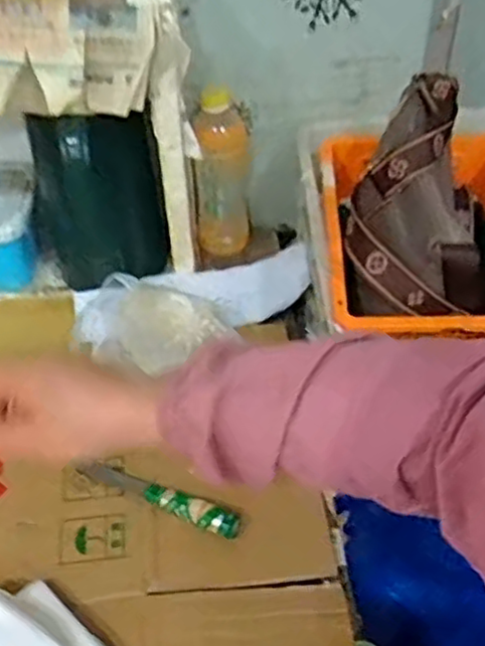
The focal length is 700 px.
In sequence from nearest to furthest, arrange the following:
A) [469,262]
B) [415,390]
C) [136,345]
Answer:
[415,390]
[469,262]
[136,345]

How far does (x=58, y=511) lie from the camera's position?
0.660m

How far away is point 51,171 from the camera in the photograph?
2.620ft

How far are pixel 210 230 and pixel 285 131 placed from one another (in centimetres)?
14.9

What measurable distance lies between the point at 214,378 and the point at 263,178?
1.909 ft

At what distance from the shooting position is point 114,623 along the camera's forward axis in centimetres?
57.6

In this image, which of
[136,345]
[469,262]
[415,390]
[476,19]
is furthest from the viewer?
[476,19]

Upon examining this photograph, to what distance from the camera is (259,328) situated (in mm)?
827

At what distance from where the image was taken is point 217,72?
2.854 ft

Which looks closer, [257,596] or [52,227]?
[257,596]

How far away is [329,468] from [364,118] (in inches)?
23.40

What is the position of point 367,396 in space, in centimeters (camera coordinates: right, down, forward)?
(6.6, 4.0, 37.7)

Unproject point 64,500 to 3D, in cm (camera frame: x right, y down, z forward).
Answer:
(-17.6, 17.6, 66.7)

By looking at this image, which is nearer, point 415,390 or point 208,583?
point 415,390

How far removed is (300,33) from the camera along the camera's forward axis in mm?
843

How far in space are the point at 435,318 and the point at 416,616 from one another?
416 millimetres

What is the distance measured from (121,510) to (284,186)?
48.4 centimetres

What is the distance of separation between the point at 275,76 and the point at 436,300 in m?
0.368

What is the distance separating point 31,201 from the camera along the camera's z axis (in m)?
0.866

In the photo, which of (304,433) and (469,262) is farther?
(469,262)

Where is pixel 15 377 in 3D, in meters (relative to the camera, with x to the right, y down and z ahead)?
(-0.142, 0.034, 0.427)

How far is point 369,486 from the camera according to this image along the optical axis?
1.309ft

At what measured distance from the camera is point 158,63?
0.693m
